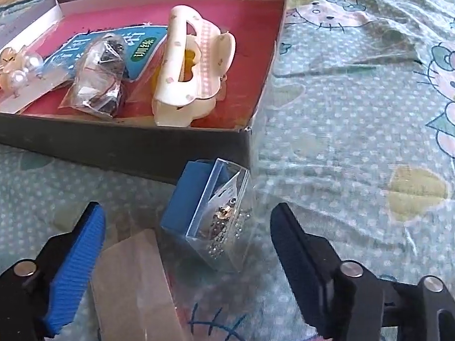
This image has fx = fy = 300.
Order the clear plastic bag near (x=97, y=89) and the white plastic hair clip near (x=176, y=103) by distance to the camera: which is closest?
white plastic hair clip
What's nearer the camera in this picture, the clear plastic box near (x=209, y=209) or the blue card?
clear plastic box
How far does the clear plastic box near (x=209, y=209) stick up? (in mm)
37
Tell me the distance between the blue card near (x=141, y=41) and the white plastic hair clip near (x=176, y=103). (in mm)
133
